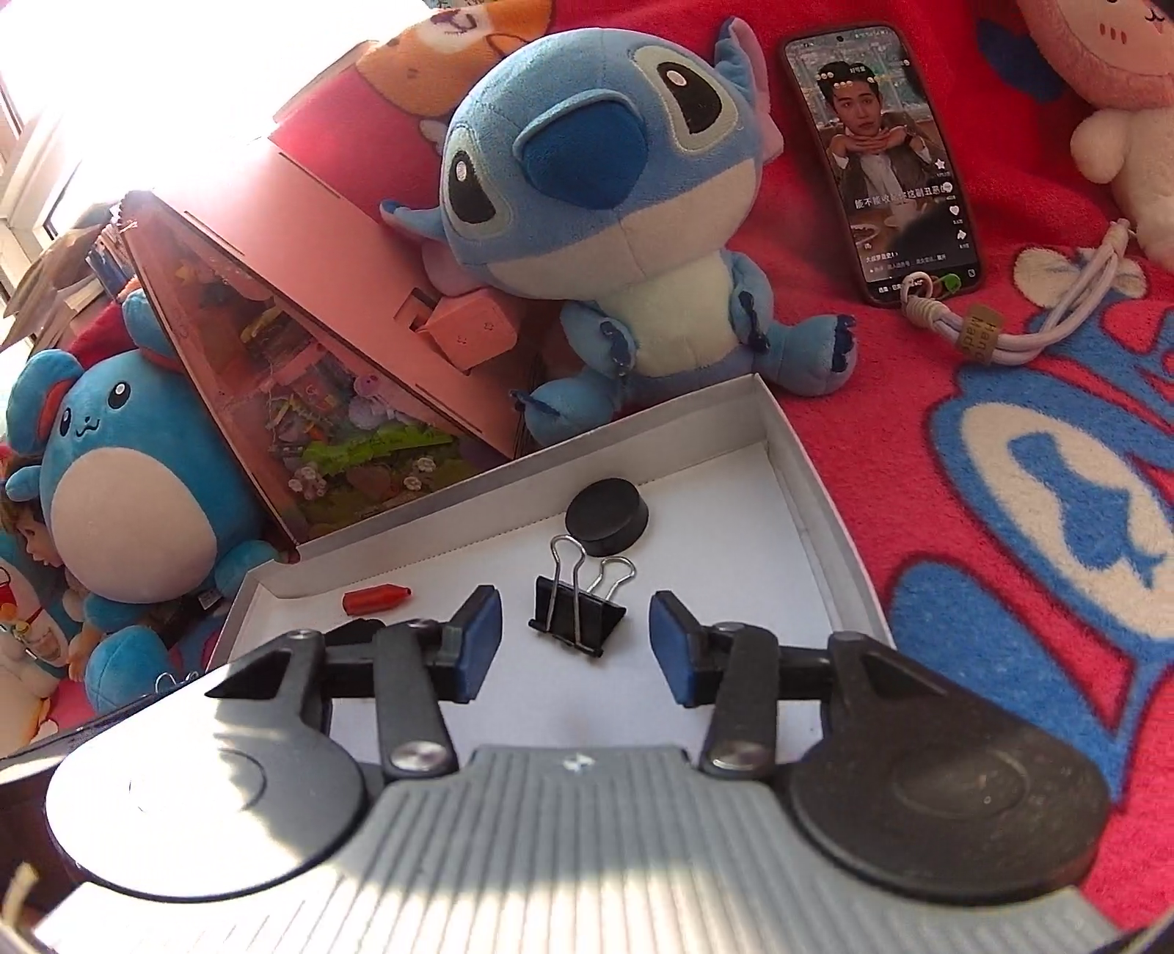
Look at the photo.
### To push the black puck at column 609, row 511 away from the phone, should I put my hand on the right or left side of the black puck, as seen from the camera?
right

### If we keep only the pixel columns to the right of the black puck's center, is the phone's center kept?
yes

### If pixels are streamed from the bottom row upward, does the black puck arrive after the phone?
no

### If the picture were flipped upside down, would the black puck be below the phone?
no

